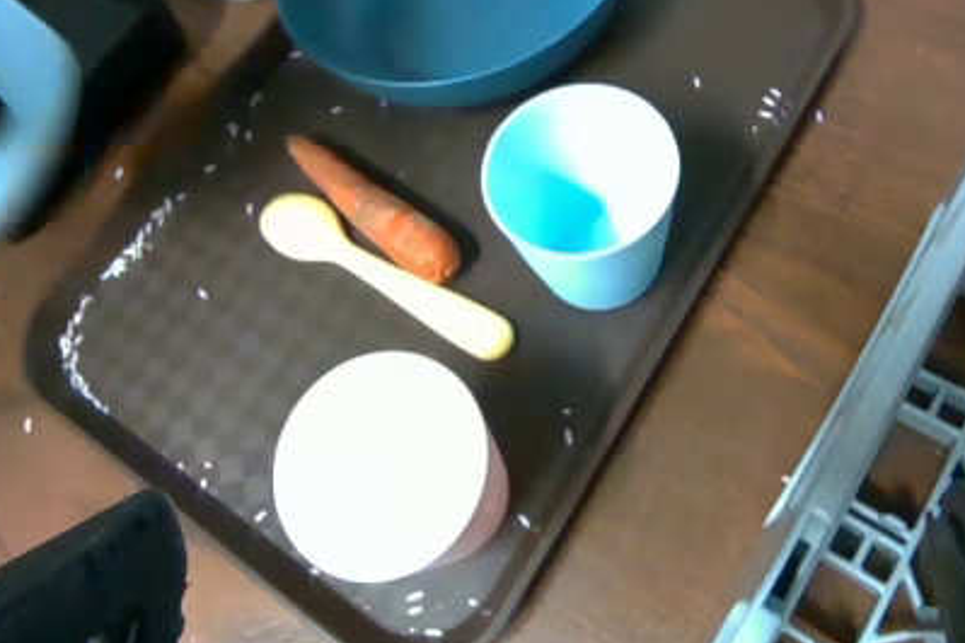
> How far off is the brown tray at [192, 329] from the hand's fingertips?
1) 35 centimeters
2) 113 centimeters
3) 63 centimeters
1
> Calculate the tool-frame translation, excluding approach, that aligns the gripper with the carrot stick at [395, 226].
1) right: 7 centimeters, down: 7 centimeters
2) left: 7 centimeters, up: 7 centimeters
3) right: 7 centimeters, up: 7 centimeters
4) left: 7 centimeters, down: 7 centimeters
4
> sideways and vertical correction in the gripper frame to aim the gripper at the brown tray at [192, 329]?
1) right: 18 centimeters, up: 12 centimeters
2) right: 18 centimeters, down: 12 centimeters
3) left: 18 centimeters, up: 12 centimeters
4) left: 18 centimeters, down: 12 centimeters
4
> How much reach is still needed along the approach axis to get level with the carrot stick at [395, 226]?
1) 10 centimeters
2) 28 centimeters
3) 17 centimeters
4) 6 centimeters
2
